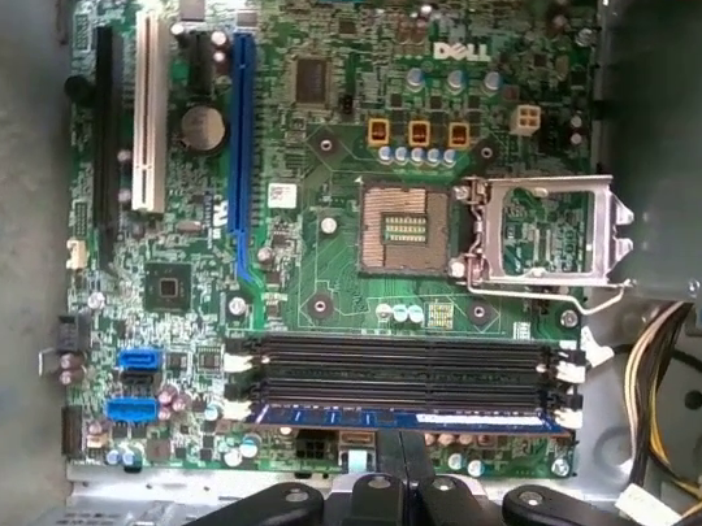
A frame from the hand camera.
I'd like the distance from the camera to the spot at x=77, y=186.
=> 243 mm
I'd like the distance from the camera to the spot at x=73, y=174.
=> 243 mm
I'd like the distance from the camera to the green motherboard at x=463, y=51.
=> 241 mm
